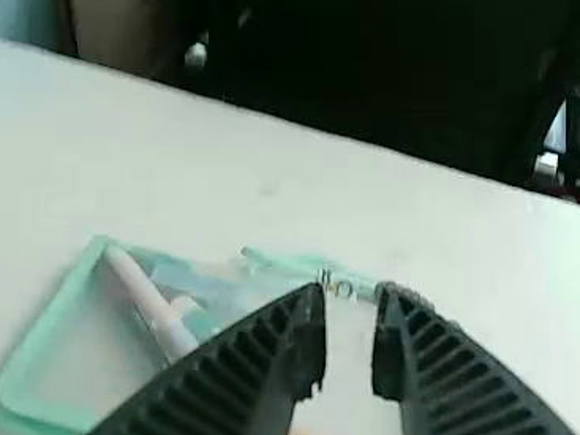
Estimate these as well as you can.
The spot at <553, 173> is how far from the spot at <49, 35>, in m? about 0.900 m
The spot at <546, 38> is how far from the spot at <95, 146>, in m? about 0.470 m
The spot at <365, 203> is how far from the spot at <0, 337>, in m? about 0.258 m
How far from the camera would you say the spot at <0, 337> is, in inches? about 15.4 in
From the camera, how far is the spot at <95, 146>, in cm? about 54.0 cm
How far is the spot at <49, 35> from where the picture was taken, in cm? about 129.9 cm
